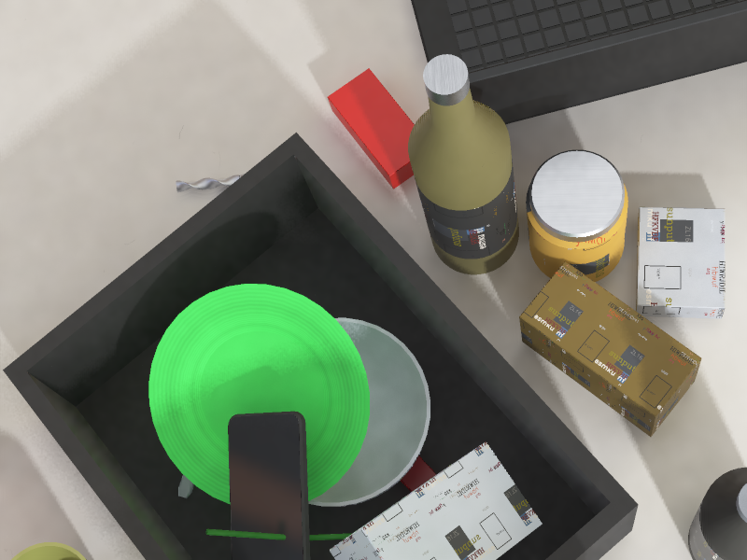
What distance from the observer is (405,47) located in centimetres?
129.2

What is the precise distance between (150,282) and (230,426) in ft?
0.466

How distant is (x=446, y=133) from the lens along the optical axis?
39.20 inches

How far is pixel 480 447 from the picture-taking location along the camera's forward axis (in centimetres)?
105.7

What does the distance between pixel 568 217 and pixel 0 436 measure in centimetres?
52.4

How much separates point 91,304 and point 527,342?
35.6cm

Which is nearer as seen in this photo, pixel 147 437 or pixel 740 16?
pixel 740 16

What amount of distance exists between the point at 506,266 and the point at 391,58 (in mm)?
228

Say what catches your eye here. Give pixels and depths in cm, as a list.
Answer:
- jar (577,214): 109.5 cm

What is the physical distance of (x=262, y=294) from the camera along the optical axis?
1.085m

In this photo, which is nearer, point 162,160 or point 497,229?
point 497,229

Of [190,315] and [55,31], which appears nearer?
[190,315]

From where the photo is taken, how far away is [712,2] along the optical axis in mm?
1252

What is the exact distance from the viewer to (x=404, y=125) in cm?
123.4

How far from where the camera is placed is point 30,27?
1353mm

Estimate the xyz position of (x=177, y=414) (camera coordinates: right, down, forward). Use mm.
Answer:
(-154, 106, 1116)

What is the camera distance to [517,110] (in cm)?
120.5

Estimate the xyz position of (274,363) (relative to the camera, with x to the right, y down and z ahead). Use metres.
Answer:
(-0.077, 0.065, 1.100)
